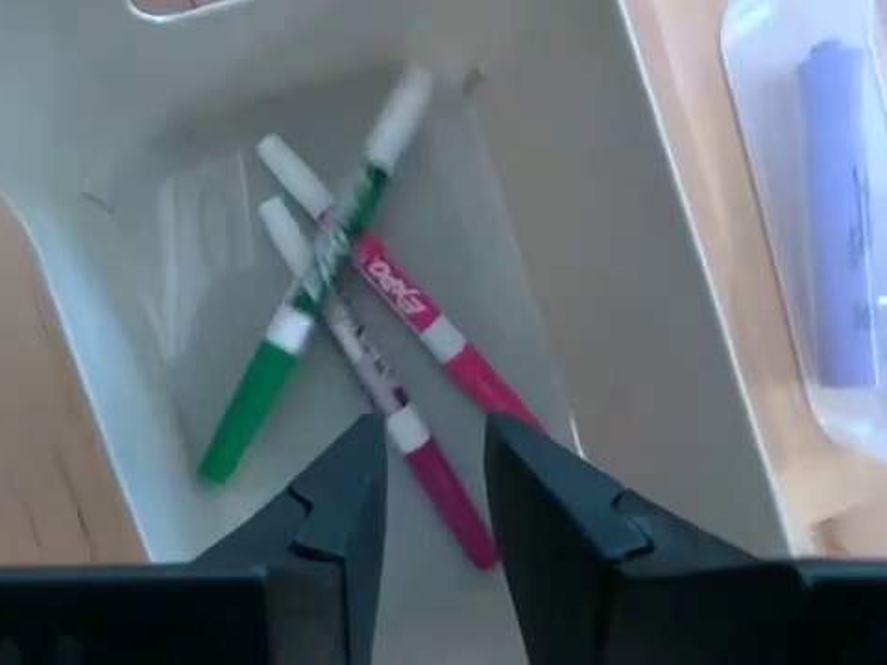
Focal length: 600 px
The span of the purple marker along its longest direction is 0.119 m.
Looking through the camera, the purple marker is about 0.200 m away.
